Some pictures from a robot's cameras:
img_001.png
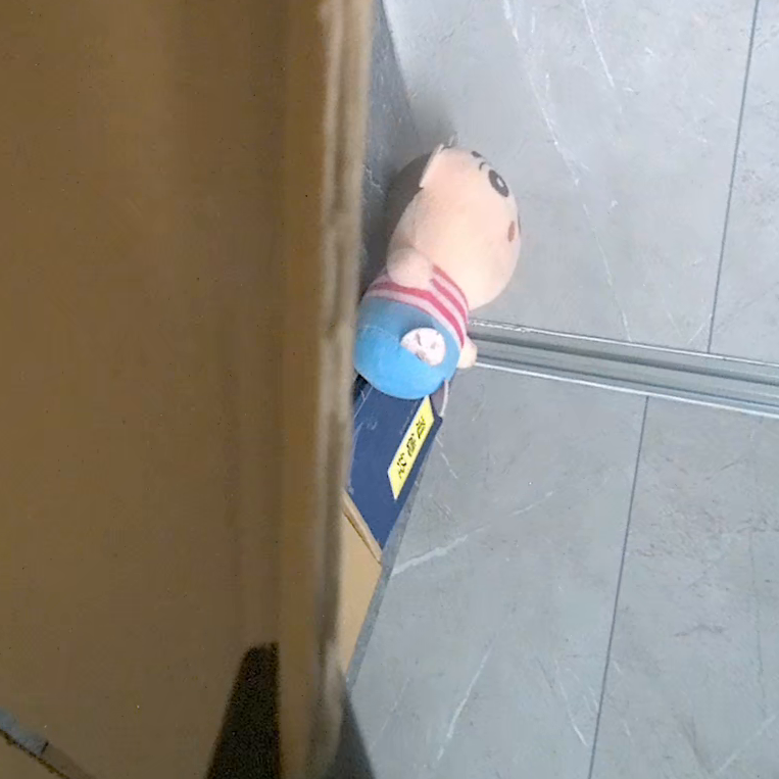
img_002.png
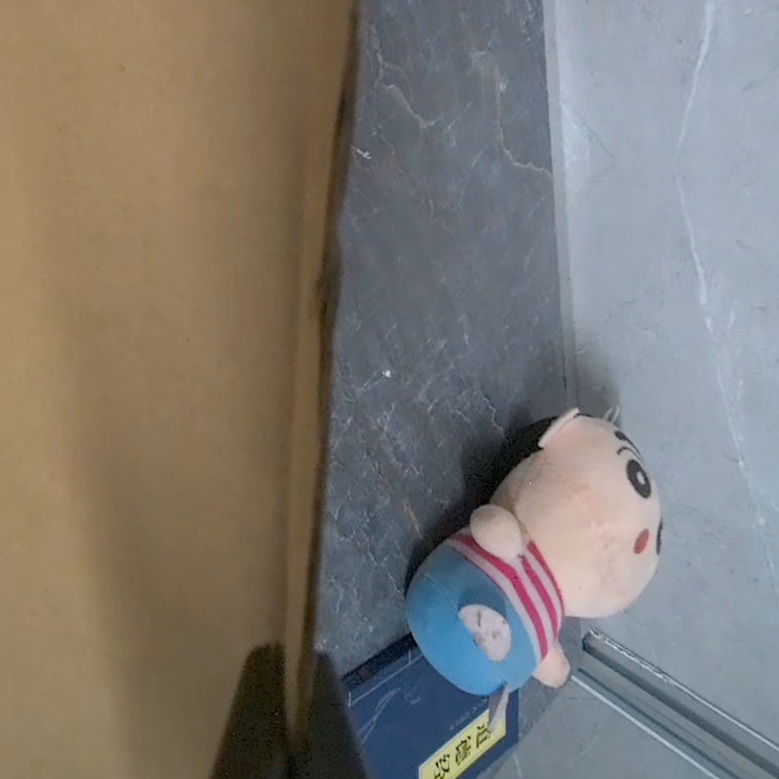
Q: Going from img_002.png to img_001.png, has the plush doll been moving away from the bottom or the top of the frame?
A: the bottom
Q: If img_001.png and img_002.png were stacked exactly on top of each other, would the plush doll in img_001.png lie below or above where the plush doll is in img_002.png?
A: above
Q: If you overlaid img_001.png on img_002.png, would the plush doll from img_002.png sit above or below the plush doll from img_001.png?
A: below
